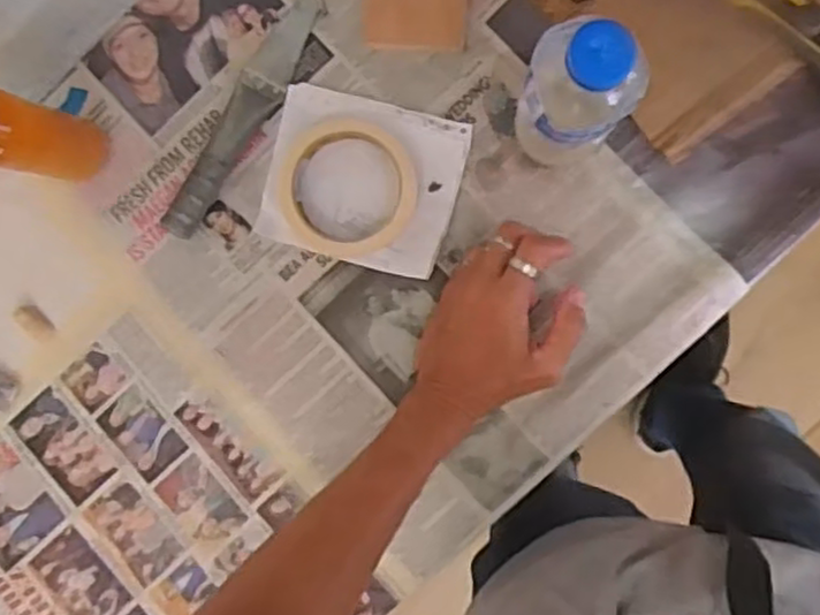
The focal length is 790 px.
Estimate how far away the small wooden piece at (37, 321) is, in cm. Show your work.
Endpoints: (18, 305), (50, 338)
True size ≈ 3.5 cm
Apparent size = √((50 - 18)² + (338 - 305)²) = 46 px
Depth = focal length × true size / apparent size = 790 × 3.5 / 46 = 60.1 cm
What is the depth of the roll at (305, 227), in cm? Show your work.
Endpoints: (275, 188), (418, 188)
True size ≈ 10.4 cm
Apparent size = 418 - 275 = 143 px
Depth = focal length × true size / apparent size = 790 × 10.4 / 143 = 57.5 cm
